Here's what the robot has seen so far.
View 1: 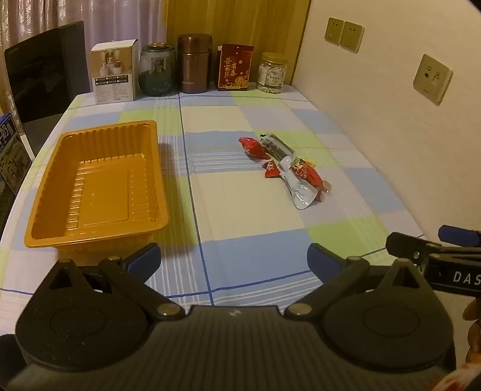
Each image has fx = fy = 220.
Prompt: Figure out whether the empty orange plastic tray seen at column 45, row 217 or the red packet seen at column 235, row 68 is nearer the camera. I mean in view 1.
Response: the empty orange plastic tray

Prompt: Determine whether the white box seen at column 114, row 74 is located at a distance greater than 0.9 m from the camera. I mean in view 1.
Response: nope

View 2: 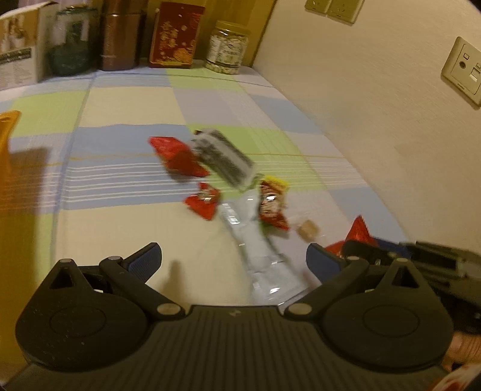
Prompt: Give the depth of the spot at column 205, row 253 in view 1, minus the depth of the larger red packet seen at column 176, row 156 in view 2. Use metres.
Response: 0.086 m

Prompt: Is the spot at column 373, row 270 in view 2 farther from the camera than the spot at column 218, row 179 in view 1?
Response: nope

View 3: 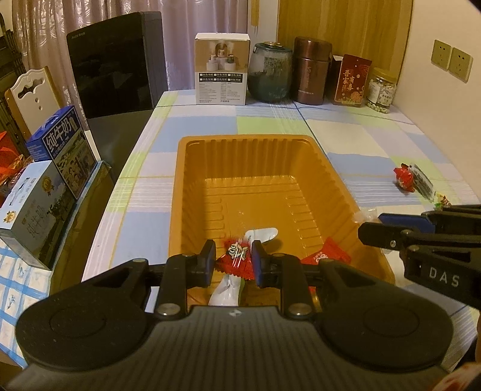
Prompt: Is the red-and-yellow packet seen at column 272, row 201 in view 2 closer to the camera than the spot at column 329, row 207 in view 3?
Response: yep

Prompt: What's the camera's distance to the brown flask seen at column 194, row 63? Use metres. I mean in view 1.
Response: 0.610 m

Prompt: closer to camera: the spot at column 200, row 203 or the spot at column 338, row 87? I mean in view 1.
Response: the spot at column 200, row 203

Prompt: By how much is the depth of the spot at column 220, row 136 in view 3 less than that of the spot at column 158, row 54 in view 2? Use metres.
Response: 0.104 m

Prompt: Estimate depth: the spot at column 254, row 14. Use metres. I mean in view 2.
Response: 0.510 m

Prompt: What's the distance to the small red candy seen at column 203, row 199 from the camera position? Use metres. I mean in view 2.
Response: 0.219 m

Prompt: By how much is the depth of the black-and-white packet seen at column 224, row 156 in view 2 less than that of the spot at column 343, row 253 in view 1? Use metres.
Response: 0.074 m

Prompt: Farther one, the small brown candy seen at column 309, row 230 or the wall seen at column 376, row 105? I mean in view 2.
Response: the wall

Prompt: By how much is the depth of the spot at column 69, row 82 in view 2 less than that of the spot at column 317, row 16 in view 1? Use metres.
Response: 0.247 m

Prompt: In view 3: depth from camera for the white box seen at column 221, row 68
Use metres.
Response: 0.492 m

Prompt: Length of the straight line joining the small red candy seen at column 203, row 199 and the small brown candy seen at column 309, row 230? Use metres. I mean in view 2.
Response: 0.117 m

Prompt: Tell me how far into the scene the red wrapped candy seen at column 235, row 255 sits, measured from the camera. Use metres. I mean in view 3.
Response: 0.145 m

